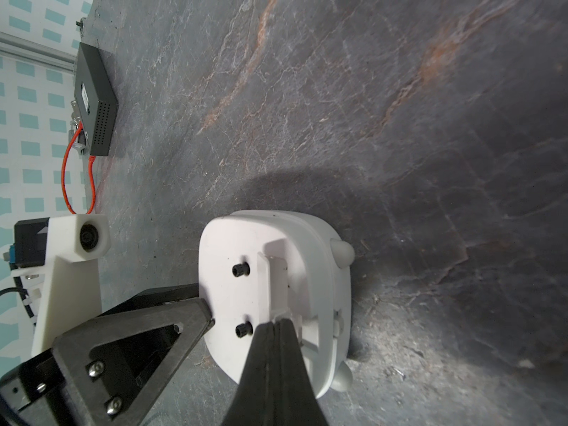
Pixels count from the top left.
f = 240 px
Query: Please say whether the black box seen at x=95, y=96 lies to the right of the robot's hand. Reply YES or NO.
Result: NO.
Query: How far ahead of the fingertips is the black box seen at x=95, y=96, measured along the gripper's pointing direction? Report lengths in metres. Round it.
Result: Approx. 0.33m.
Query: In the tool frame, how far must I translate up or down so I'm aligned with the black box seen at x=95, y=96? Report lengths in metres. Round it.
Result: Up by 0.07m.
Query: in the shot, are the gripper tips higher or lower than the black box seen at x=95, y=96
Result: Lower.
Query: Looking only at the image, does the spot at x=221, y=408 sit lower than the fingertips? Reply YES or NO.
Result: YES.
